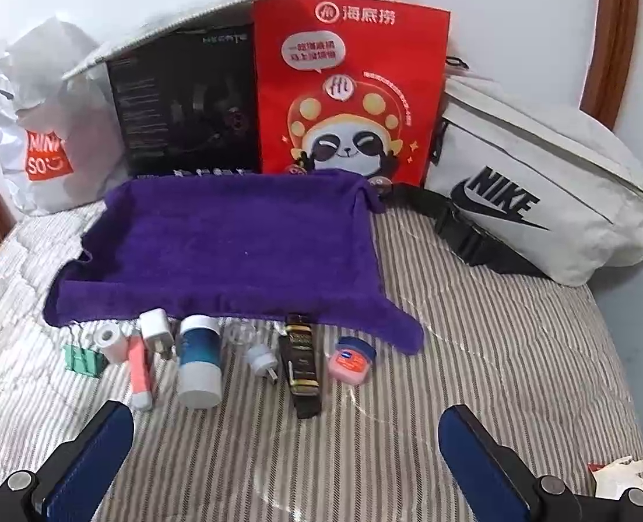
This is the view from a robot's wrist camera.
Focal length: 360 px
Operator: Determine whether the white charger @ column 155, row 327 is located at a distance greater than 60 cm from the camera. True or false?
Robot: False
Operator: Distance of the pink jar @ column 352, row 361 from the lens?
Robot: The camera is 28.9 cm from the pink jar @ column 352, row 361.
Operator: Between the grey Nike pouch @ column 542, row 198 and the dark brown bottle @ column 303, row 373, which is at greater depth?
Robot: The grey Nike pouch is the farther one.
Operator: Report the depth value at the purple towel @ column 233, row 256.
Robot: Its depth is about 39.6 cm.
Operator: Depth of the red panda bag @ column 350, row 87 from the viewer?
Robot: 40.7 cm, roughly.
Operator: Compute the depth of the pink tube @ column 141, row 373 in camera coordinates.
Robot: It's 27.5 cm away.
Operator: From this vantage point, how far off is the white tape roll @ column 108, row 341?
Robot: About 27.7 cm.
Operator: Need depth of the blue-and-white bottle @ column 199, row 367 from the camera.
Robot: Depth: 26.0 cm.
